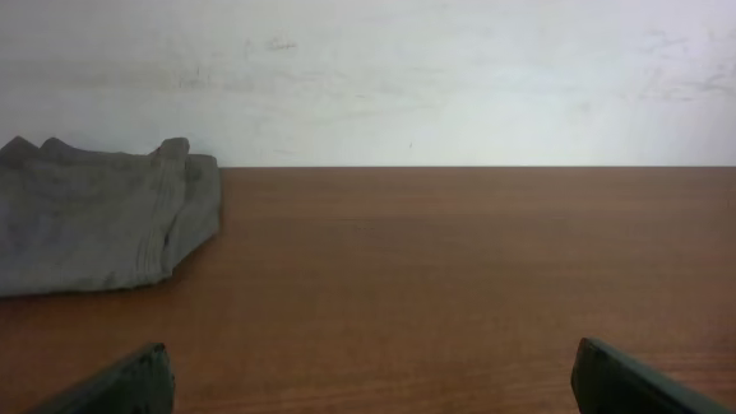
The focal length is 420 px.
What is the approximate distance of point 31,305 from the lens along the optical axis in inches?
13.79

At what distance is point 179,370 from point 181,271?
0.121 m

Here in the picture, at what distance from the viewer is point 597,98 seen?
2.045ft

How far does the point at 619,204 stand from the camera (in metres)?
0.565

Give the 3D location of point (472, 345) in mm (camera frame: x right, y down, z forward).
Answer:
(85, 112, 330)

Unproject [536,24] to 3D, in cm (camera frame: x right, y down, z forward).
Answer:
(23.0, -24.9, 56.4)

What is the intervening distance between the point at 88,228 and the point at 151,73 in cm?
23.9

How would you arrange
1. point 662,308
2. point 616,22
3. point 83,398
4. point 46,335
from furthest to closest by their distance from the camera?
point 616,22, point 662,308, point 46,335, point 83,398

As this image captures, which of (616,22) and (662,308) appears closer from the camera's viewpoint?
(662,308)

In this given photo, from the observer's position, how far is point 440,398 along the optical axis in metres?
0.286

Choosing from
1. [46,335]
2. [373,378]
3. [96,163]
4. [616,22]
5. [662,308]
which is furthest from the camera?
[616,22]

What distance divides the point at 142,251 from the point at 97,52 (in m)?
0.309

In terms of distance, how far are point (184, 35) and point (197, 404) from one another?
0.447 metres

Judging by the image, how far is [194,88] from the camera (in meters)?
0.560

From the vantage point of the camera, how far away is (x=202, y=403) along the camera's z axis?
276mm

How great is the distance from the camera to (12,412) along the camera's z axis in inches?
10.45

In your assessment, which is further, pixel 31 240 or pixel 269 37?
pixel 269 37

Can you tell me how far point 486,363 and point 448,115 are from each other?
39.4cm

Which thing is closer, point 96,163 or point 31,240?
point 31,240

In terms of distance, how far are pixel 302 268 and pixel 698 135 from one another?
2.265 ft

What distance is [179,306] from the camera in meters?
0.356

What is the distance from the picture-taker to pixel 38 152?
0.509 m

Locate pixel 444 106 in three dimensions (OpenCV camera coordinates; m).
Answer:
(0.112, -0.147, 0.606)
